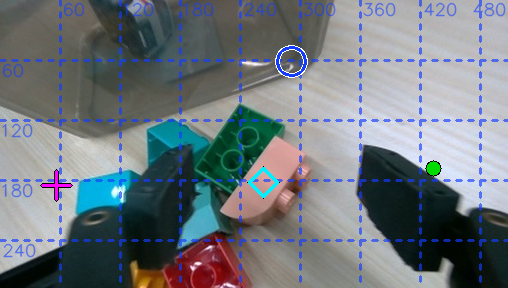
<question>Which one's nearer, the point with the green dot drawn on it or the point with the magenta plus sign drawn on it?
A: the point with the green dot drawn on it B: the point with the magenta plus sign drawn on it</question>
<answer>A: the point with the green dot drawn on it</answer>
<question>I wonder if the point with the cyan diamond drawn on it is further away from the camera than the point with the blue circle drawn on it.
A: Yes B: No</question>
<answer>B: No</answer>
